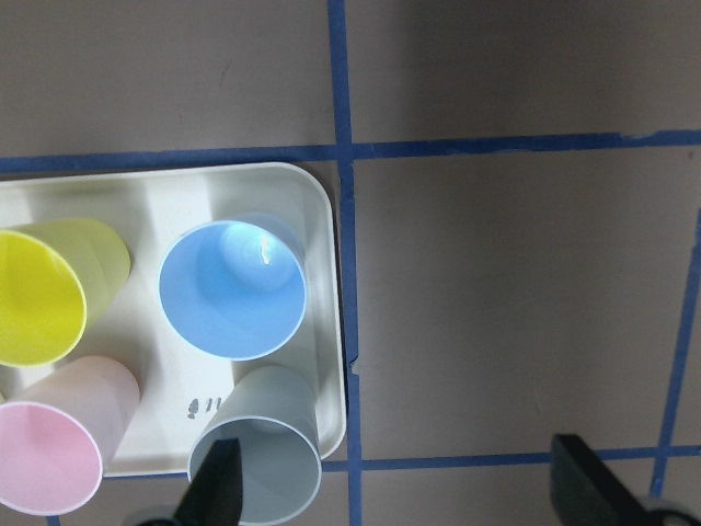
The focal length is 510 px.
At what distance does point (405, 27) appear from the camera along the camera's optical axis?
0.301 meters

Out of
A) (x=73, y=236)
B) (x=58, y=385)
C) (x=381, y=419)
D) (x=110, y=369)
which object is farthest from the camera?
(x=381, y=419)

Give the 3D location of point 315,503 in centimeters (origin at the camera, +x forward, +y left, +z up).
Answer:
(40.1, 3.0, -18.8)

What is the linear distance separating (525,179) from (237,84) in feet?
0.625

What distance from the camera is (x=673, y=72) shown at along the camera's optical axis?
0.311 meters

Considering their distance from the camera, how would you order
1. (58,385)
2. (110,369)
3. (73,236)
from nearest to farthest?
(73,236), (58,385), (110,369)

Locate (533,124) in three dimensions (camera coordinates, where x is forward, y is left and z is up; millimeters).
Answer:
(319, -113, 88)

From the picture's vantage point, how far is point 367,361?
0.366 m

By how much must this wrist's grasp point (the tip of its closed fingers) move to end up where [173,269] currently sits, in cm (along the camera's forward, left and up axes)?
(11.3, 10.9, 5.5)

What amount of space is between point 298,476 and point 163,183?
0.667 ft

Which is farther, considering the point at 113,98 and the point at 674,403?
the point at 674,403

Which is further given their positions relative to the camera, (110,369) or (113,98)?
(110,369)

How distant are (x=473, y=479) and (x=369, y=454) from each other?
0.085 meters

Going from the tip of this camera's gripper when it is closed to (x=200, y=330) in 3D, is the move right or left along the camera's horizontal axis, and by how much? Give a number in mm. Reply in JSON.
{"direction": "left", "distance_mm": 97}

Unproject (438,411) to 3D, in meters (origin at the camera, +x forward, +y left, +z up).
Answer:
(0.378, -0.063, -0.109)

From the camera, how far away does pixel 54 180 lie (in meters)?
0.314

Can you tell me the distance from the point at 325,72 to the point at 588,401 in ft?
0.981

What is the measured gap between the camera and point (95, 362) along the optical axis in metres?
0.344

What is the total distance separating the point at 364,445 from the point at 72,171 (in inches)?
10.96

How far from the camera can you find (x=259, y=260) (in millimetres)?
337

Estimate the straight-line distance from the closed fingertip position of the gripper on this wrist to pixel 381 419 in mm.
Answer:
227

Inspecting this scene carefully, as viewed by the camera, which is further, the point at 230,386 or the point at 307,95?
the point at 230,386

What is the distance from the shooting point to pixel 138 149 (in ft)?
1.046

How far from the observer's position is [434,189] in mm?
330

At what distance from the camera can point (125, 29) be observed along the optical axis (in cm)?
29.8

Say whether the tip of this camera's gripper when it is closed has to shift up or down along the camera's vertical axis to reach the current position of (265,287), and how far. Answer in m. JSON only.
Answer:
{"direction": "up", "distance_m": 0.042}

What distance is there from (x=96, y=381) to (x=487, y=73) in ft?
1.016
